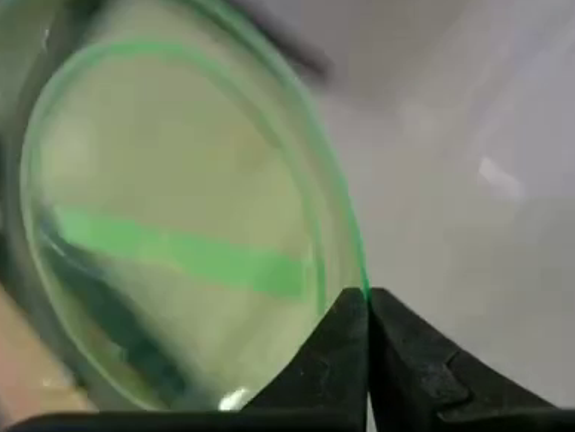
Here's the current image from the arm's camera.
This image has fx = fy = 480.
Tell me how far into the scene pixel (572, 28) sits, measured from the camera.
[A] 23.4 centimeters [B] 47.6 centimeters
A
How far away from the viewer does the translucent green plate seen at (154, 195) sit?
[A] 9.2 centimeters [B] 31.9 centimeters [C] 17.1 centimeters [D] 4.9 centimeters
C
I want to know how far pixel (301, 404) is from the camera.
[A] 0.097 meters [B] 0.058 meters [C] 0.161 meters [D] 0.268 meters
B
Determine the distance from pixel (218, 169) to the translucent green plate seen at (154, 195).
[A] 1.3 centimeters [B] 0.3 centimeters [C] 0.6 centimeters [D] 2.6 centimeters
D
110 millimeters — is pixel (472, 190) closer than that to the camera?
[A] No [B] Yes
A
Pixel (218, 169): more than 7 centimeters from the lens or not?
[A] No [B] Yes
B
